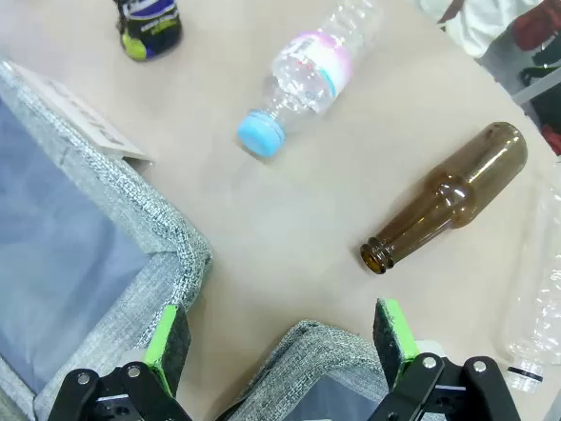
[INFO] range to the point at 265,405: 0.176 m
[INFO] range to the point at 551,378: 0.275 m
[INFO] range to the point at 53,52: 0.245 m
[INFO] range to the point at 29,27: 0.244 m
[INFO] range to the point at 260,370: 0.232 m
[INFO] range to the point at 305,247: 0.255 m
